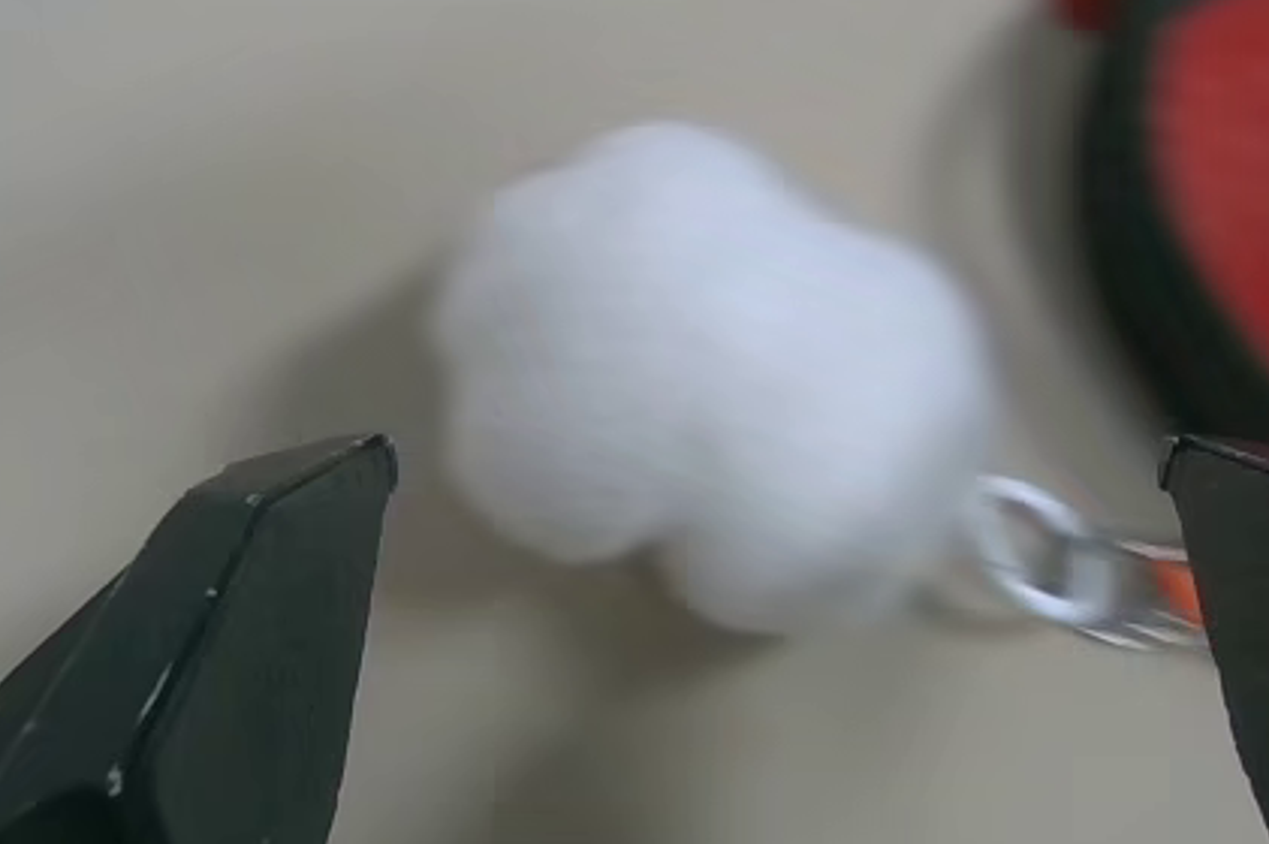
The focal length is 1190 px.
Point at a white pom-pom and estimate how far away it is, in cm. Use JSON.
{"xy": [730, 381], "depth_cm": 11.8}
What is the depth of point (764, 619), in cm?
12.6
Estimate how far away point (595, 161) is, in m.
0.131
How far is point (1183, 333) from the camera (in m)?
0.159
